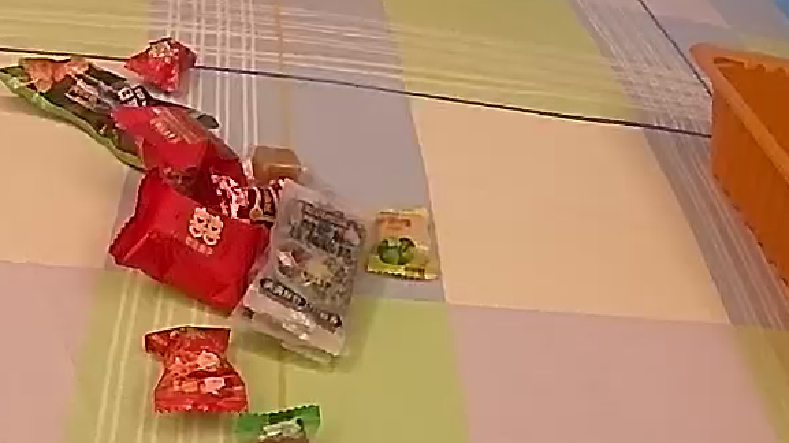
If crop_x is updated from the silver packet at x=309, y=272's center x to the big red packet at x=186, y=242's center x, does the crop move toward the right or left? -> left
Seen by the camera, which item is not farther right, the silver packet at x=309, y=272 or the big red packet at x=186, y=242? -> the big red packet
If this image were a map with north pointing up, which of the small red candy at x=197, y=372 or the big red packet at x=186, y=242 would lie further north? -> the big red packet
